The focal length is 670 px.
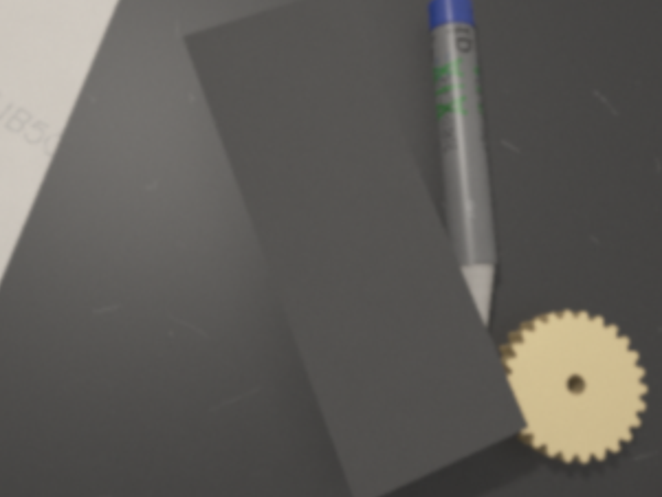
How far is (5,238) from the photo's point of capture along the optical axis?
0.769 ft

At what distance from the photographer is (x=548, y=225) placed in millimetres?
237

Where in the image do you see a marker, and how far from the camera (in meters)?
(462, 144), 0.224 meters

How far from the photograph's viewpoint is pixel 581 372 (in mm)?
211

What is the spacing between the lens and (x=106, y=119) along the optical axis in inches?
9.50

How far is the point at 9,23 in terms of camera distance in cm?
24.7

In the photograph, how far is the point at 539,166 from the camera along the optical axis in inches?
9.46

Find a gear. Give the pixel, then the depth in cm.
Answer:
[592, 385], 21.1 cm
